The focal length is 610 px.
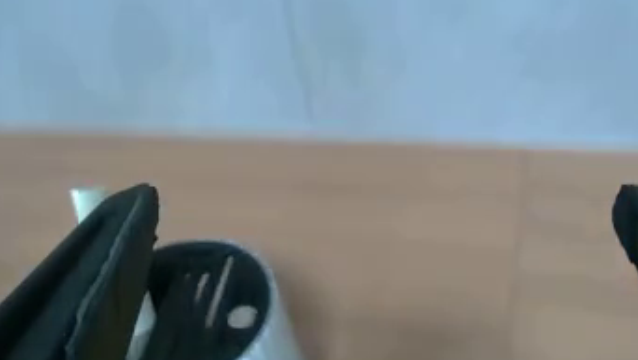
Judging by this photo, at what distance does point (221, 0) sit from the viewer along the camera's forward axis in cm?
86.2

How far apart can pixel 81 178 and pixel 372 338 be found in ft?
1.85

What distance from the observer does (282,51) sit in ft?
2.89

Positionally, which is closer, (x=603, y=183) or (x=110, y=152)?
(x=603, y=183)

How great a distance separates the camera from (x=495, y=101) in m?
0.83

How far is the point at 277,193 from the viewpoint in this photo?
89.4cm

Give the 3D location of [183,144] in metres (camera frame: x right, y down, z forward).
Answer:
(-0.224, -0.058, 1.032)

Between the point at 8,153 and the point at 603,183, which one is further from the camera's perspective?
the point at 8,153

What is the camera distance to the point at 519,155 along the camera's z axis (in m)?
0.85

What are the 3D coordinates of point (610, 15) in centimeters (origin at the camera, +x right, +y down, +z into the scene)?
(34.7, -19.5, 72.4)

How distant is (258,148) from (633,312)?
589mm

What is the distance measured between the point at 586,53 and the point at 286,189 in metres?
0.44

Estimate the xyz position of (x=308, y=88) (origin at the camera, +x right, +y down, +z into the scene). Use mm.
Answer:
(-15, -133, 908)

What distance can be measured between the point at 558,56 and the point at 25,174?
0.86 metres

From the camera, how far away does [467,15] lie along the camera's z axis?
0.77 metres

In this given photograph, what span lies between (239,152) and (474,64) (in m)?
0.39

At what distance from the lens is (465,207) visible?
79.3 cm

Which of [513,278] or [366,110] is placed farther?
[366,110]

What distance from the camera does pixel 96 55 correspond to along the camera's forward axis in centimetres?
98.4

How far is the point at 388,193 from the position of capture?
847mm

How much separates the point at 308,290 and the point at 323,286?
0.059 ft
